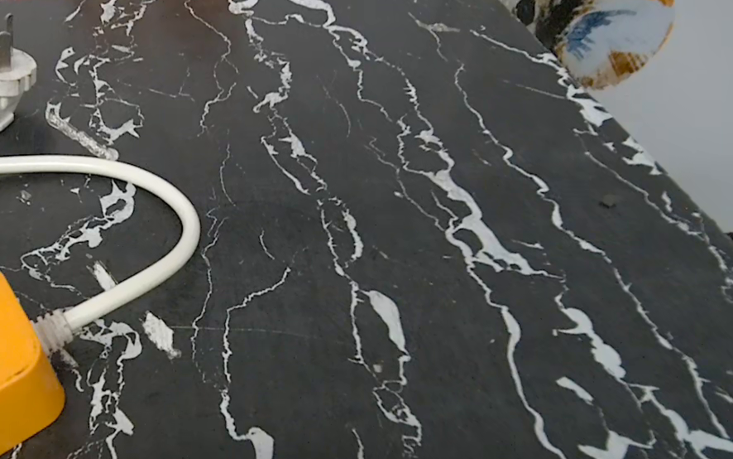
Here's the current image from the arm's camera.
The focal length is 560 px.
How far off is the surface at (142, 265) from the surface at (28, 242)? I'd say 53 millimetres.
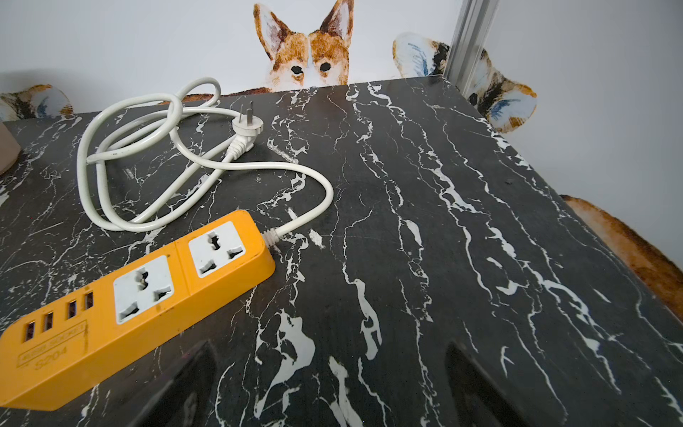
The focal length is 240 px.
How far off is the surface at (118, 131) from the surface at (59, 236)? I'd say 154 millimetres.
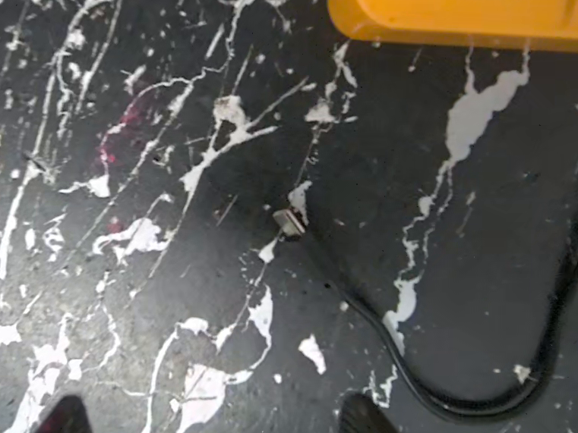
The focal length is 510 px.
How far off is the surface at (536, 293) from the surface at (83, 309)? I'd say 133 millimetres.
